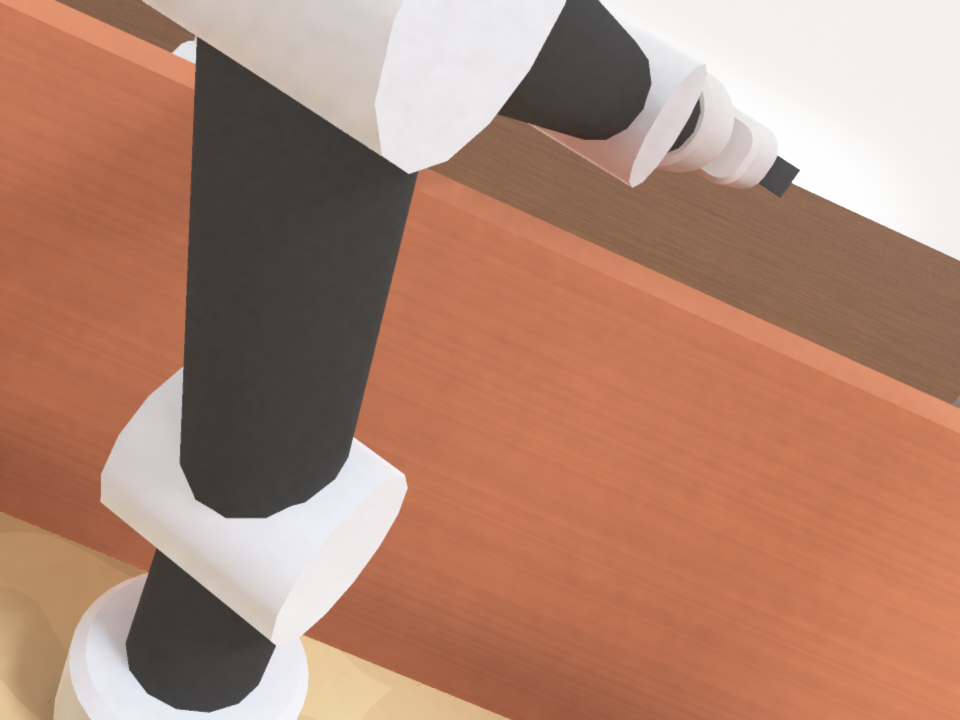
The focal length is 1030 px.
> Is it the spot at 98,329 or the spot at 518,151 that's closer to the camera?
The spot at 98,329
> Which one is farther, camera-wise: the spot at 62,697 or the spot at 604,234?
The spot at 604,234
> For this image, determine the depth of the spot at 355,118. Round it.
15 cm
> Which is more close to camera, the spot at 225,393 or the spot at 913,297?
The spot at 225,393
